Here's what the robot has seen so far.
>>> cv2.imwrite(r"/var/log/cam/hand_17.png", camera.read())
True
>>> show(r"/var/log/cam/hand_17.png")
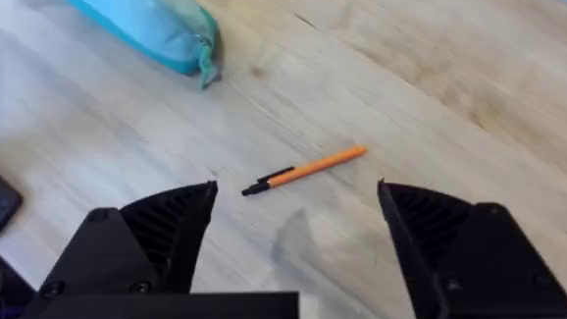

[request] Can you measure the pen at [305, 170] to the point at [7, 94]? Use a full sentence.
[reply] Going straight from the pen at [305, 170] to the point at [7, 94] covers 16.0 in.
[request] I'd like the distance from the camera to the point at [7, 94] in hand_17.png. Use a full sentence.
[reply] The camera sees the point at [7, 94] in hand_17.png at a depth of 18.9 in.
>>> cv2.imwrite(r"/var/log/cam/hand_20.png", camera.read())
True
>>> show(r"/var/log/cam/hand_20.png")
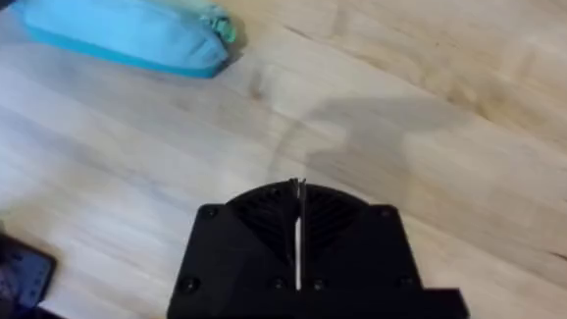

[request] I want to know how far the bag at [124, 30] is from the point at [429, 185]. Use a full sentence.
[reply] The straight-line distance between the bag at [124, 30] and the point at [429, 185] is 14.3 in.
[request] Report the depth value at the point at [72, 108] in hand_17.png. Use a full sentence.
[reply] The depth of the point at [72, 108] in hand_17.png is 18.2 in.
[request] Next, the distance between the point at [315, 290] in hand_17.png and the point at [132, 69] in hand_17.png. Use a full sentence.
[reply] distance from the point at [315, 290] in hand_17.png to the point at [132, 69] in hand_17.png is roughly 13.6 in
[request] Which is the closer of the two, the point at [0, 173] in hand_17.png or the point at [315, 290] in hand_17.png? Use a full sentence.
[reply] Of the point at [0, 173] in hand_17.png and the point at [315, 290] in hand_17.png, the lower depth value goes to the point at [315, 290] in hand_17.png.
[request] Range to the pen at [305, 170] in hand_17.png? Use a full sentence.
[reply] The camera is separated from the pen at [305, 170] in hand_17.png by 15.4 in.
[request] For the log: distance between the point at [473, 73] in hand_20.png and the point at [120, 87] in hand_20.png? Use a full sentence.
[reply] Going straight from the point at [473, 73] in hand_20.png to the point at [120, 87] in hand_20.png covers 15.8 in.
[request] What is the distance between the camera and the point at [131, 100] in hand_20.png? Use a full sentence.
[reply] Seen from the camera, the point at [131, 100] in hand_20.png lies at a depth of 16.8 in.
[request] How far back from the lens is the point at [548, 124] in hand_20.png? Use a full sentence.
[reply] From the look of it, the point at [548, 124] in hand_20.png is 15.2 in from the camera.
